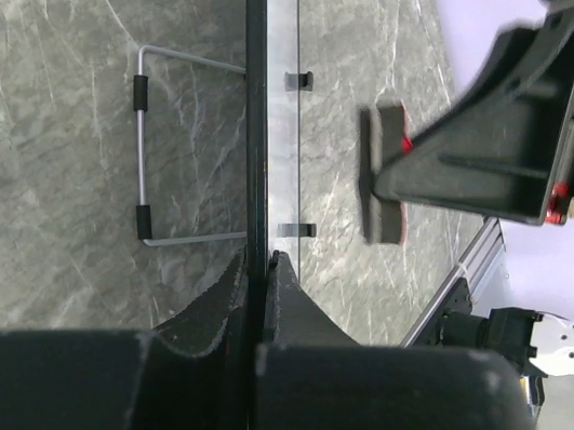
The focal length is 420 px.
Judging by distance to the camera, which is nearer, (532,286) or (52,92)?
(52,92)

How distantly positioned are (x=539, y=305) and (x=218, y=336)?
97.1cm

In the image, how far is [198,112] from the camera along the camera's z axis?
358mm

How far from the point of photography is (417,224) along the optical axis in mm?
617

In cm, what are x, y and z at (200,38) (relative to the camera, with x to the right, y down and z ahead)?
(-7.4, -15.1, 35.7)

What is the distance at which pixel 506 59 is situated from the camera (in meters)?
0.220

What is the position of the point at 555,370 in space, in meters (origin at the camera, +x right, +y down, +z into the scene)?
(0.322, 0.186, 0.511)

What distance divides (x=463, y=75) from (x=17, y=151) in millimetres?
690

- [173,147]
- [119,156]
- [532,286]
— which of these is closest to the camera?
[119,156]

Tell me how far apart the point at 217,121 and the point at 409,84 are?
33.9cm

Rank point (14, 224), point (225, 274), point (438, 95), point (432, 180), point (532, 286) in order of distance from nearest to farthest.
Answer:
point (225, 274), point (432, 180), point (14, 224), point (438, 95), point (532, 286)

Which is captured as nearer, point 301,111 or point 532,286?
point 301,111

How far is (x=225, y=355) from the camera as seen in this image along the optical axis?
0.061m

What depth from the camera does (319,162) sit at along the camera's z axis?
1.526 ft

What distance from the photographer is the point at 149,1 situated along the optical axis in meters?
0.325

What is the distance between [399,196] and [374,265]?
34.9 centimetres

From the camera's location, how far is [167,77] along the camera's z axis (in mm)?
336

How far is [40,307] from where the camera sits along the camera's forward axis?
276 millimetres

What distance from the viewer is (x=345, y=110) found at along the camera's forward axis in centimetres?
49.6

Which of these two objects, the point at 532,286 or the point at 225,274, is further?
the point at 532,286

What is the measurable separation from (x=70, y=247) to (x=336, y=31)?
0.368 metres

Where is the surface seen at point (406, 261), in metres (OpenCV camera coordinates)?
(0.168, 0.066, 0.597)

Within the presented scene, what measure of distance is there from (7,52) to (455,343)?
0.634 m
